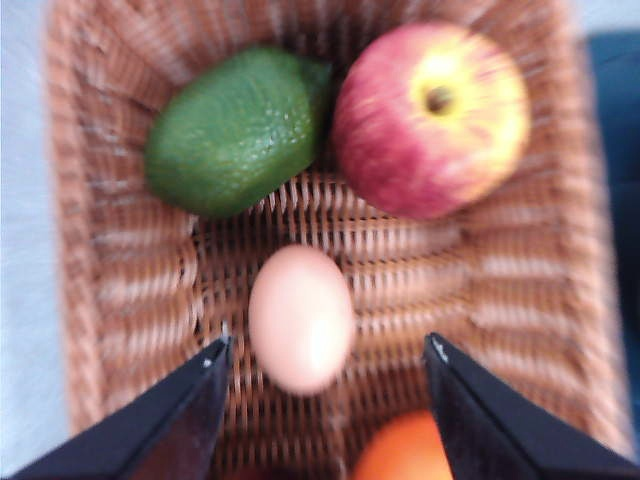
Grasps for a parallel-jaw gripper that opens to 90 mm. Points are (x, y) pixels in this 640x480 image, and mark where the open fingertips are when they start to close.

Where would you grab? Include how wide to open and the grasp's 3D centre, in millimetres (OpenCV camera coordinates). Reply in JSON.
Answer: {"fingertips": [[230, 312], [375, 311]], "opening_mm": 65, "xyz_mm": [-13, 33, 203]}

